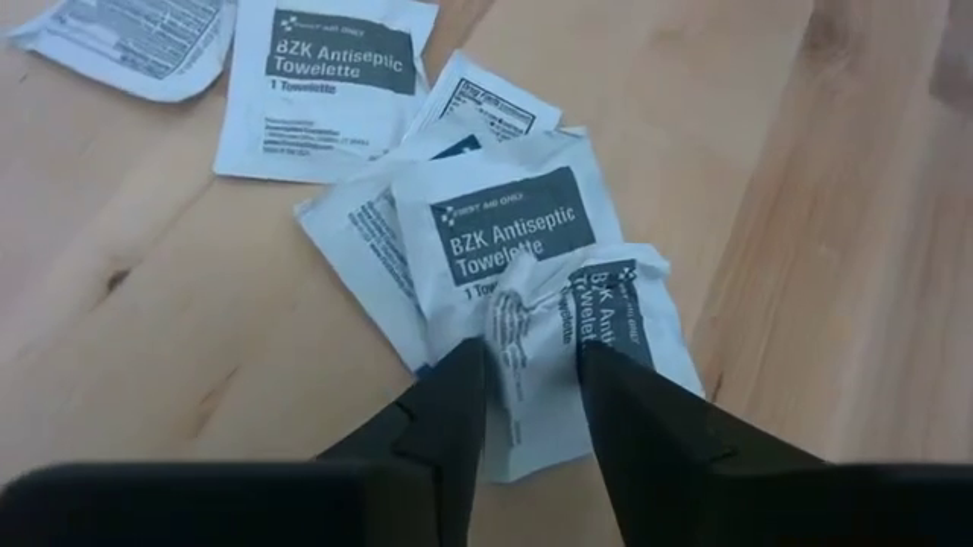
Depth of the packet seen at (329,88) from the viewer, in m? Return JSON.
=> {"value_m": 0.123}
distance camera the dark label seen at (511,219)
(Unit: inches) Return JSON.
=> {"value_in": 4.5}
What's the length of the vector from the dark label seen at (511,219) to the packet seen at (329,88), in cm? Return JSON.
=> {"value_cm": 5.7}
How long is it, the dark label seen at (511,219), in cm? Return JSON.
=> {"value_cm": 3.5}
